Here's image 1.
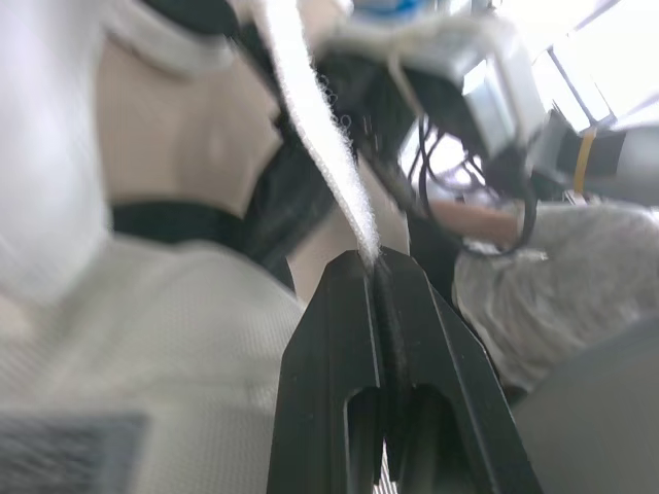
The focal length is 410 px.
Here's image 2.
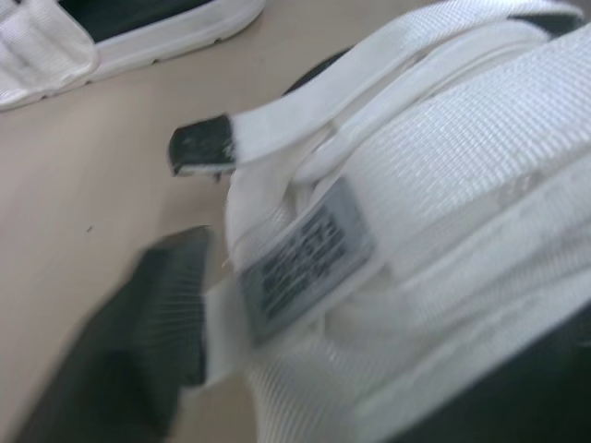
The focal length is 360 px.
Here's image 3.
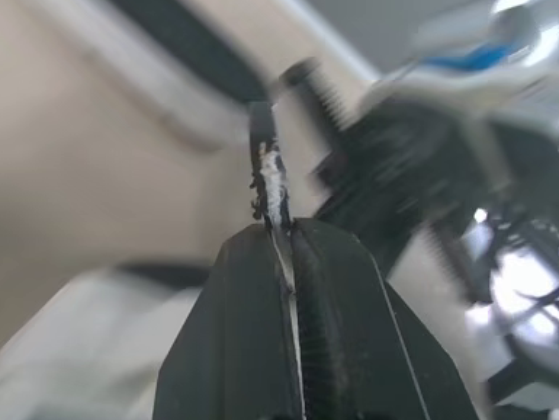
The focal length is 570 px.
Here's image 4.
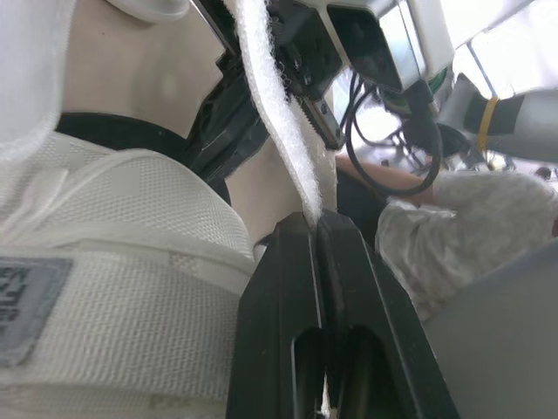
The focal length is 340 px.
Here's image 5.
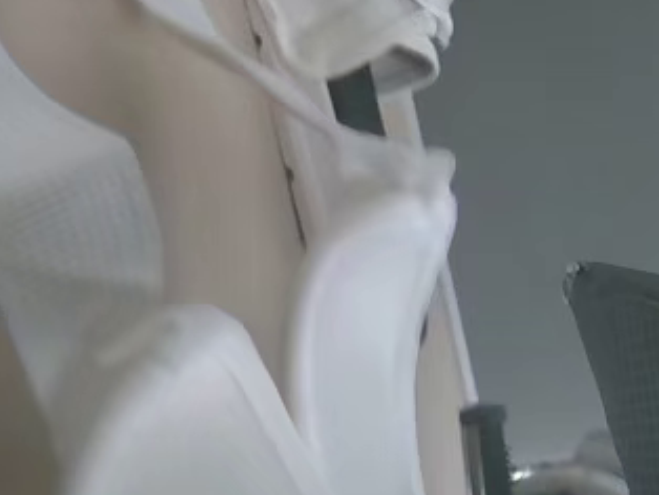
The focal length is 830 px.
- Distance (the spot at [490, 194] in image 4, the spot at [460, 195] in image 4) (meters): 0.06
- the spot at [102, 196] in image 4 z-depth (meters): 0.09
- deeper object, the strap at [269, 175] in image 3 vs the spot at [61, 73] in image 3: spot at [61, 73] in image 3
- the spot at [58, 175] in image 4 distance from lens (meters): 0.10
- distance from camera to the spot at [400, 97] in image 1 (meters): 0.16
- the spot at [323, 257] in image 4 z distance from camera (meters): 0.07
